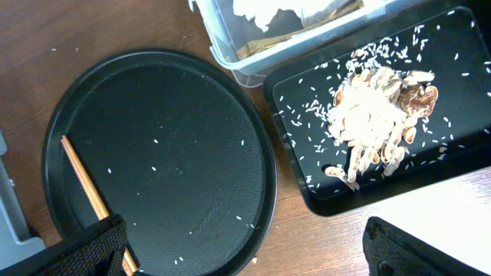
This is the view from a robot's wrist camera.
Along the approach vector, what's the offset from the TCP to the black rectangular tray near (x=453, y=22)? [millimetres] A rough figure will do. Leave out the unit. 254
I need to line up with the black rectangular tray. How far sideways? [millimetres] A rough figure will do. right 248
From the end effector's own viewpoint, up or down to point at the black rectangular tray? up
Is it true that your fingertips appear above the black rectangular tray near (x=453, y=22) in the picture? no
